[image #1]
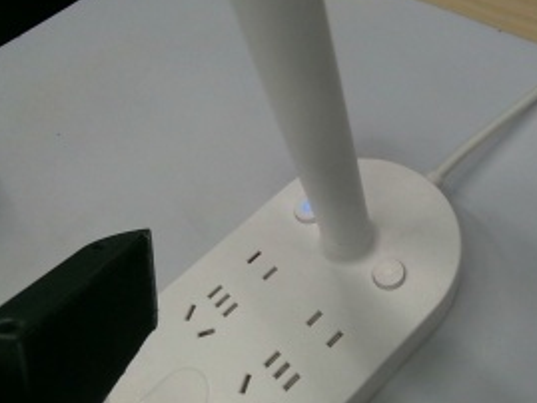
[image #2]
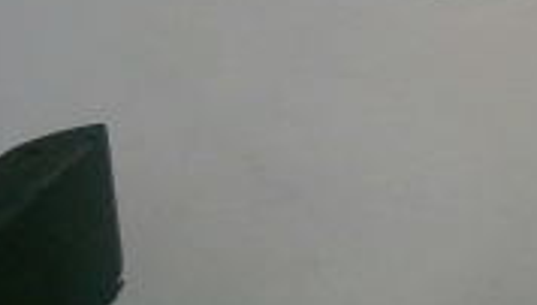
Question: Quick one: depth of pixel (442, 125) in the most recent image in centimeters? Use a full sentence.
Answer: Along the camera's viewing axis, pixel (442, 125) in the most recent image is 21.8cm out.

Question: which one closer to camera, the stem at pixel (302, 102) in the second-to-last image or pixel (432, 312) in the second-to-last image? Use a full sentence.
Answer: Depth-wise, of the stem at pixel (302, 102) in the second-to-last image and pixel (432, 312) in the second-to-last image, the nearer is the stem at pixel (302, 102) in the second-to-last image.

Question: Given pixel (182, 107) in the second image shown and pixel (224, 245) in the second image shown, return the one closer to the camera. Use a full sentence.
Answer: Measured from the camera, the closer of pixel (182, 107) in the second image shown and pixel (224, 245) in the second image shown is pixel (224, 245) in the second image shown.

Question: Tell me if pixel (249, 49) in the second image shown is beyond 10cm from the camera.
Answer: yes

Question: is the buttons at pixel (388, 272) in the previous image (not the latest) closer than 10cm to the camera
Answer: no

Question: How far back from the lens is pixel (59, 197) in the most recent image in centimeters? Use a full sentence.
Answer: The image puts pixel (59, 197) in the most recent image at a depth of 8.1cm.

